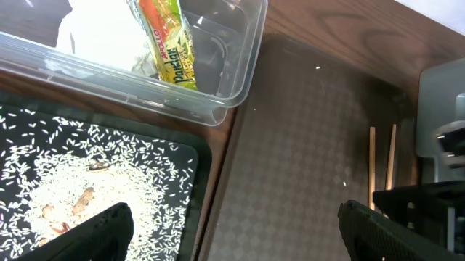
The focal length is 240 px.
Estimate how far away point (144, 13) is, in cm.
25.1
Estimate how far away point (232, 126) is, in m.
0.316
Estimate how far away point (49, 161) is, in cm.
25.2
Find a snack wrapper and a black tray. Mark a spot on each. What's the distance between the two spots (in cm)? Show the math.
Snack wrapper: pixel (157, 13), depth ~ 25.5 cm
Black tray: pixel (10, 100), depth ~ 24.8 cm
Gap across the image ~ 18.1 cm
Depth gap = 25.5 - 24.8 = 0.7 cm
Total distance = sqrt(gap across the image**2 + depth gap**2) = sqrt(18.1**2 + 0.7**2) = 18.1 cm
